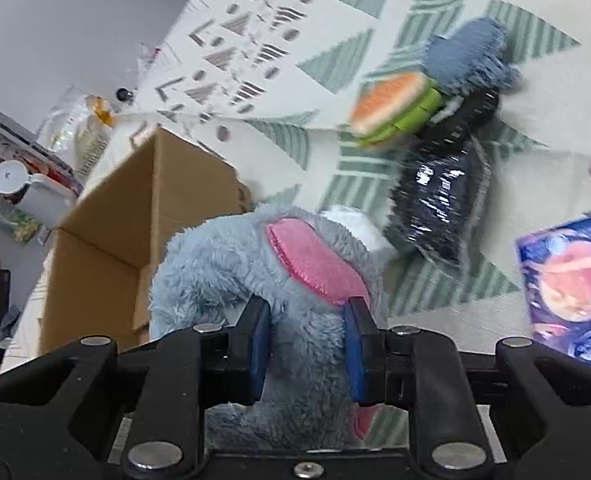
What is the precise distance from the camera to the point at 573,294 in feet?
0.677

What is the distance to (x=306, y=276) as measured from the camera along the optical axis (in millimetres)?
140

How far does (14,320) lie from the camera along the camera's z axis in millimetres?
1567

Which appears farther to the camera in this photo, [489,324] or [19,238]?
[19,238]

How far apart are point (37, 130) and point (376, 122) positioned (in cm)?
134.7

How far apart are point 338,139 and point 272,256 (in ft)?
0.756

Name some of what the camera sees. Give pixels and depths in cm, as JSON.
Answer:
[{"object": "black shiny packet", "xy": [441, 211], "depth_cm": 25.7}, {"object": "blue tissue pack", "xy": [580, 293], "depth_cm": 20.5}, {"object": "cardboard box", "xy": [126, 236], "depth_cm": 43.7}, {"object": "plush toy", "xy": [265, 280], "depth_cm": 14.2}]

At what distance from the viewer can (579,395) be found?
7.4 cm

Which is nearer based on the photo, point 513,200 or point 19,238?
point 513,200

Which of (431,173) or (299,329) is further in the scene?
(431,173)

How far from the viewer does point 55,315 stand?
0.376 m

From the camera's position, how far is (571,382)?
7.7 centimetres

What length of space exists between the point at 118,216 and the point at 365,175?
210mm

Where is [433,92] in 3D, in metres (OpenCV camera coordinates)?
(0.082, -0.086, 0.291)

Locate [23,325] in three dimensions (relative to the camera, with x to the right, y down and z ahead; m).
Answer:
(-0.336, 0.114, 0.575)

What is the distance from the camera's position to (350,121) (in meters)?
0.306

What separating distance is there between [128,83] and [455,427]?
1.610 meters

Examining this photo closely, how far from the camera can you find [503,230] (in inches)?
10.23
